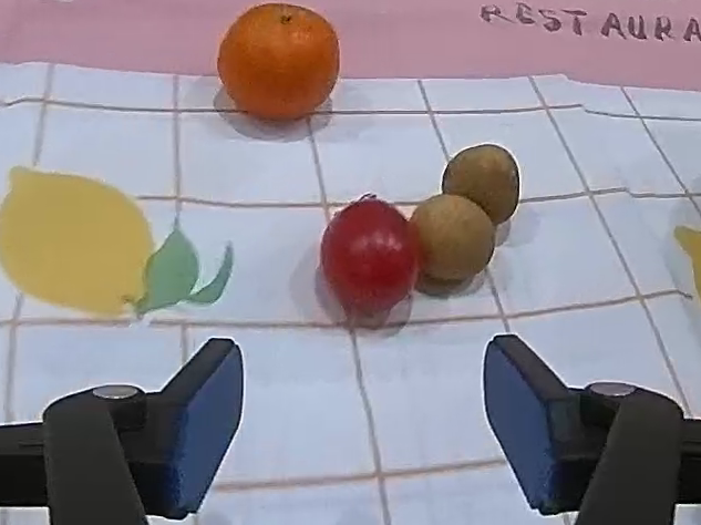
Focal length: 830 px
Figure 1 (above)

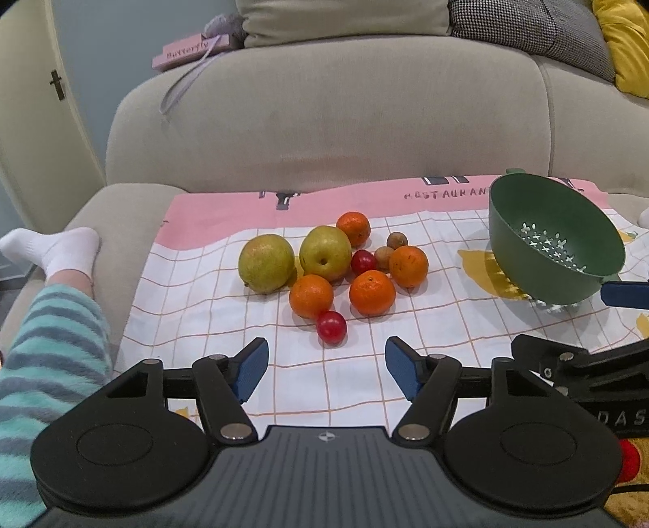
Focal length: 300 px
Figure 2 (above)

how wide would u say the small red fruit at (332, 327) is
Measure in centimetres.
about 3.0 cm
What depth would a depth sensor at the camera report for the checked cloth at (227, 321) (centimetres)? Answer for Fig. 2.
about 32.8 cm
